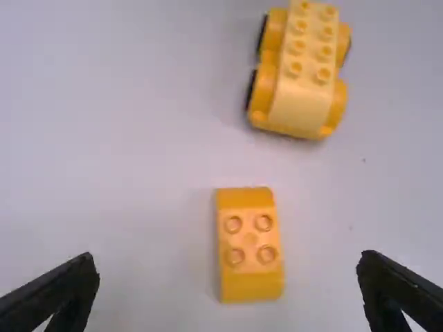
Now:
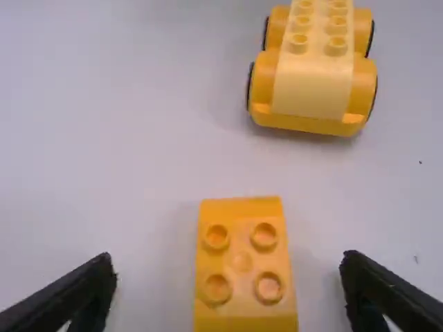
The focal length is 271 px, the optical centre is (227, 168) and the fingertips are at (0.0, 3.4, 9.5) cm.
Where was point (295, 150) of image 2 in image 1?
[279, 146]
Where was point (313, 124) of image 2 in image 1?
[296, 131]
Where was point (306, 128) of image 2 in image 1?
[291, 133]
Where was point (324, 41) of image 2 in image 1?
[314, 68]
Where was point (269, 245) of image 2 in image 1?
[267, 227]
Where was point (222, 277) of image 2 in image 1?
[236, 248]
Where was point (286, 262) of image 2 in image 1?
[278, 238]
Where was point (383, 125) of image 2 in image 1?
[345, 125]
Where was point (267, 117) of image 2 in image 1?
[263, 123]
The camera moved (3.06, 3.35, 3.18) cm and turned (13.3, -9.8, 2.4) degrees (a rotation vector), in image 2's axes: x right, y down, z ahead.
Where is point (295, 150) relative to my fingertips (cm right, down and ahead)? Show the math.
In image 1: (279, 146)
Lens distortion: small
Corrected for the turn = (279, 146) rotated by (-13.3, 9.8, -2.4) degrees = (330, 207)
Disparity in y = 207 - 150 = 57 px
Pixels from centre = 207 - 168 = 39 px
Depth = (focal length * move down - pixels from centre * move ahead) / disparity = (271 * 3.35 - 39 * 3.18) / 57 = (907.85 - 124.02) / 57 = 783.83 / 57 = 13.8 cm
Right of the camera = (x - centre x) * depth / focal length = (295 - 227) * 13.8 / 271 = 3.5 cm
Down from the camera = (y - centre y) * depth / focal length = (150 - 168) * 13.8 / 271 = -0.9 cm
Offset = (right, down, depth) - fingertips = (3.5, -0.9, 13.8) - (0.0, 3.4, 9.5) = (3.5, -4.3, 4.3) cm
Is that point where the fingertips would close? no
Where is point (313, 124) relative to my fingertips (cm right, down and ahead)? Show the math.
In image 1: (296, 131)
Lens distortion: small
Corrected for the turn = (296, 131) rotated by (-13.3, 9.8, -2.4) degrees = (347, 190)
Disparity in y = 190 - 124 = 66 px
Pixels from centre = 190 - 168 = 22 px
Depth = (focal length * move down - pixels from centre * move ahead) / disparity = (271 * 3.35 - 22 * 3.18) / 66 = (907.85 - 69.96) / 66 = 837.89 / 66 = 12.7 cm
Right of the camera = (x - centre x) * depth / focal length = (313 - 227) * 12.7 / 271 = 4.0 cm
Down from the camera = (y - centre y) * depth / focal length = (124 - 168) * 12.7 / 271 = -2.1 cm
Offset = (right, down, depth) - fingertips = (4.0, -2.1, 12.7) - (0.0, 3.4, 9.5) = (4.0, -5.5, 3.2) cm
Is that point where the fingertips would close? no
